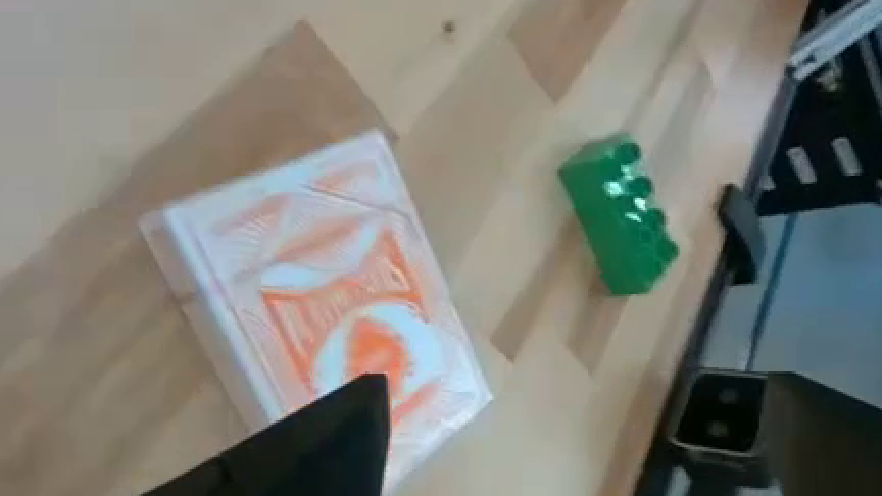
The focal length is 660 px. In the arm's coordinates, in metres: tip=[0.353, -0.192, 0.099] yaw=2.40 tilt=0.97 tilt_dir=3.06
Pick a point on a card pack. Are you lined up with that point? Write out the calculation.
Card pack: pixel (329, 315)
Where the gripper would land if lowered vertically: (267, 405)
Gap right in the picture ≈ 0.005 m
Gap up in the picture ≈ 0.024 m
Picture right, in the arm's axes = (cos(yaw), sin(yaw)) = (cos(2.40), sin(2.40)) = (-0.737, 0.675)
Picture up, in the arm's axes = (-sin(yaw), cos(yaw)) = (-0.675, -0.737)
Move = gap right × picture right + gap up × picture up = 0.005 × (-0.737, 0.675) + 0.024 × (-0.675, -0.737) = (-0.020, -0.014) m
Goal = tip + move = (0.353, -0.192) + (-0.020, -0.014) = (0.333, -0.206) m
Distance to move = √((-0.020)² + (-0.014)²) = 0.024 m
Lined up (within 0.02 m)? 0.024 ≥ 0.02, so no
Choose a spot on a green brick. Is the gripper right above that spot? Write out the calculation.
Green brick: pixel (615, 221)
Where the gripper would land if lowered vertically: (267, 405)
Gap right in the picture ≈ 0.138 m
Gap up in the picture ≈ 0.077 m
Picture right, in the arm's axes = (cos(yaw), sin(yaw)) = (cos(2.40), sin(2.40)) = (-0.737, 0.675)
Picture up, in the arm's axes = (-sin(yaw), cos(yaw)) = (-0.675, -0.737)
Move = gap right × picture right + gap up × picture up = 0.138 × (-0.737, 0.675) + 0.077 × (-0.675, -0.737) = (-0.154, 0.036) m
Goal = tip + move = (0.353, -0.192) + (-0.154, 0.036) = (0.199, -0.156) m
Distance to move = √((-0.154)² + 0.036²) = 0.158 m
Lined up (within 0.02 m)? 0.158 ≥ 0.02, so no
